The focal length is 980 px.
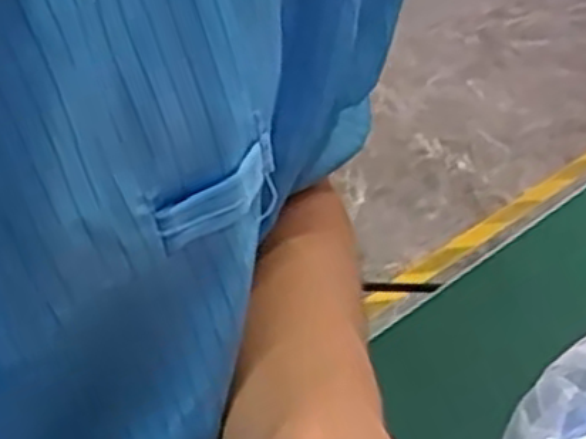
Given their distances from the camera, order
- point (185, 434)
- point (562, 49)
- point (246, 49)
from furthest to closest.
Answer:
point (562, 49)
point (185, 434)
point (246, 49)

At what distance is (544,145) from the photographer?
65.62 inches

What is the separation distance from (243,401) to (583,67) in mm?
1747

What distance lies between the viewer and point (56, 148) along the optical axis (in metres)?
0.220

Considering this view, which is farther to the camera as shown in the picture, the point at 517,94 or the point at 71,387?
the point at 517,94

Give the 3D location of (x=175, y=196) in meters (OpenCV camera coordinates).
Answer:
(-0.029, -0.005, 0.244)

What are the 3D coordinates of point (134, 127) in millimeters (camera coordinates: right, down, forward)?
(-36, -21, 231)

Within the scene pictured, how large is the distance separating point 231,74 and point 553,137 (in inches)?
60.09

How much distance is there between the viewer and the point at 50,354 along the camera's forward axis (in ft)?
0.803

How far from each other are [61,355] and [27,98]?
0.068 metres

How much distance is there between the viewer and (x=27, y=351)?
24.1 cm

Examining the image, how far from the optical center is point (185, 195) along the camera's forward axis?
24.5 cm

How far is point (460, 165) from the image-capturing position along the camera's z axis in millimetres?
1651

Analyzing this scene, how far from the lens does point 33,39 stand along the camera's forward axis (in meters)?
0.210

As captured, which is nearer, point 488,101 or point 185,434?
point 185,434

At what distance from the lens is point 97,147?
0.227 m

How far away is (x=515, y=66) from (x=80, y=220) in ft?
5.874

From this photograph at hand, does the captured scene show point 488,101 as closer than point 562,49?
Yes

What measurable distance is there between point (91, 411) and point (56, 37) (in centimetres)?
10.2

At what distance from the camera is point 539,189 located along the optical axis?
5.282ft

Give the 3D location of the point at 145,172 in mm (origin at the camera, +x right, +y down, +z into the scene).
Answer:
(-35, -11, 238)

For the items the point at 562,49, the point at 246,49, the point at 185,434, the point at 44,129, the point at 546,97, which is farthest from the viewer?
the point at 562,49

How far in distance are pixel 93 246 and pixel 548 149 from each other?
4.901ft
